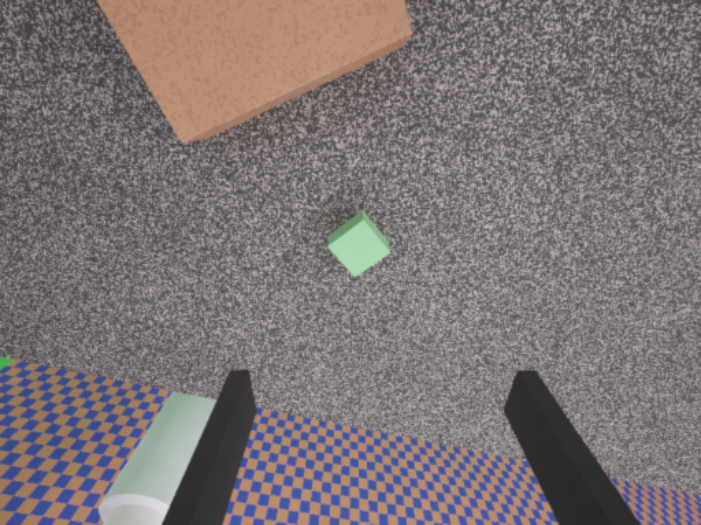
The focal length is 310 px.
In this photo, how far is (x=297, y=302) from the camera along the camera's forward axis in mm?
242

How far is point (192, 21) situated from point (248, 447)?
632 mm

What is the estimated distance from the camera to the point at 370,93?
0.587 feet

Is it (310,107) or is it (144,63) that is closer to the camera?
(144,63)

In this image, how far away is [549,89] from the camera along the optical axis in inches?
7.00

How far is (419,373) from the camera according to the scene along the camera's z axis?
275 mm

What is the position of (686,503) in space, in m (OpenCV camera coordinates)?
(0.808, 0.581, 0.741)

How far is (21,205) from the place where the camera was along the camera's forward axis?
0.209m

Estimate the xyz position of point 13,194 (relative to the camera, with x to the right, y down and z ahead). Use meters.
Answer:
(-0.225, -0.045, 0.206)

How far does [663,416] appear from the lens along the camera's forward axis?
298 millimetres

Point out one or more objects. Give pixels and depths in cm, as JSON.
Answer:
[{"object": "block", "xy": [358, 244], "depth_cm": 19.7}]

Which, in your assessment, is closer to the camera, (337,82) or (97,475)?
(337,82)

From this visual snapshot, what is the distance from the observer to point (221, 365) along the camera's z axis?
27.1 centimetres

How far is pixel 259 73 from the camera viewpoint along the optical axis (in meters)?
0.146

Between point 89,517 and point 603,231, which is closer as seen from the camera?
point 603,231

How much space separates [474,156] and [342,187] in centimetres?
8.5

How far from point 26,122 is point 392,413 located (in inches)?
13.71

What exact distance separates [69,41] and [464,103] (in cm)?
22.3
